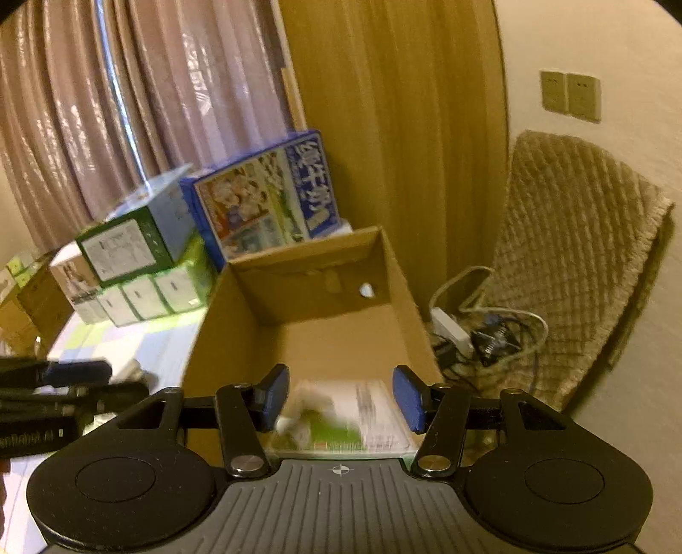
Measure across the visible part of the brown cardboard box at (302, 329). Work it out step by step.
Physical span ≈ 17.3 cm
Edges: (288, 247), (311, 379)
Span in pixels = sqrt((311 - 288)^2 + (379 - 247)^2) = 134 px
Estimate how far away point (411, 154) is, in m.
0.684
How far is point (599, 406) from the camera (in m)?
0.532
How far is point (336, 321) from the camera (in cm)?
47.1
